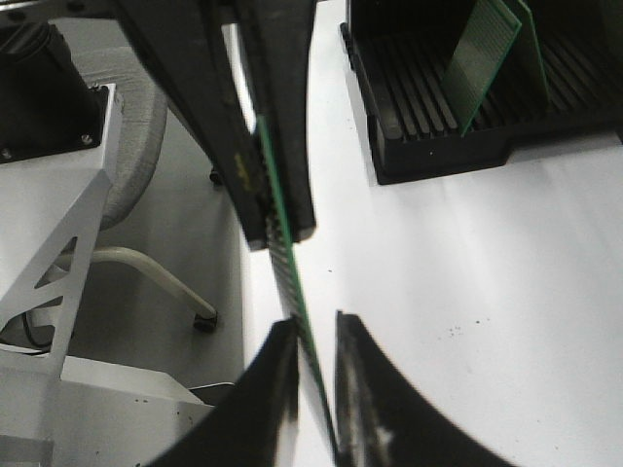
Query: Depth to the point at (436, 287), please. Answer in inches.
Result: 11.9 inches
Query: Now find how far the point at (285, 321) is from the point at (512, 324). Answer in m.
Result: 0.219 meters
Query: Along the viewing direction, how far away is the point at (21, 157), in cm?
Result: 42.0 centimeters
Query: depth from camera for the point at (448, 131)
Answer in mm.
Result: 334 millimeters
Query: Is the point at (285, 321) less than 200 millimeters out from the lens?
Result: yep
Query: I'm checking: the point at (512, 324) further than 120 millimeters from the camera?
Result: yep
